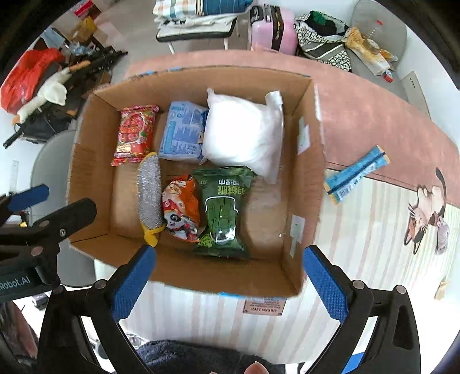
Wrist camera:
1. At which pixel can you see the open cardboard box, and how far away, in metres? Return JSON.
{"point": [304, 184], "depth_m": 0.20}
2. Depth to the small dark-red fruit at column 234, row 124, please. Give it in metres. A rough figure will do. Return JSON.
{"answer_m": null}
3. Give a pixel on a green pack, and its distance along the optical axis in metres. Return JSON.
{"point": [222, 208], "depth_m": 0.22}
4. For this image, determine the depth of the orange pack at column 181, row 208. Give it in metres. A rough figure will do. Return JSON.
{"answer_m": 0.23}
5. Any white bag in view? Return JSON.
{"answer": true}
